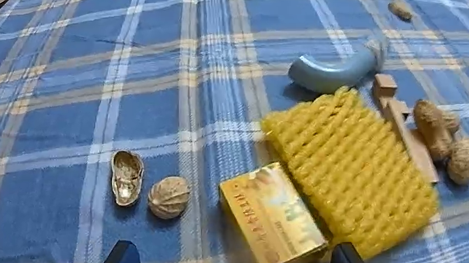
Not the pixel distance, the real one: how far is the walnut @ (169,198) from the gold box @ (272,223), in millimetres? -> approx. 44 mm
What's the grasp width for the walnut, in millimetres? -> approx. 18 mm
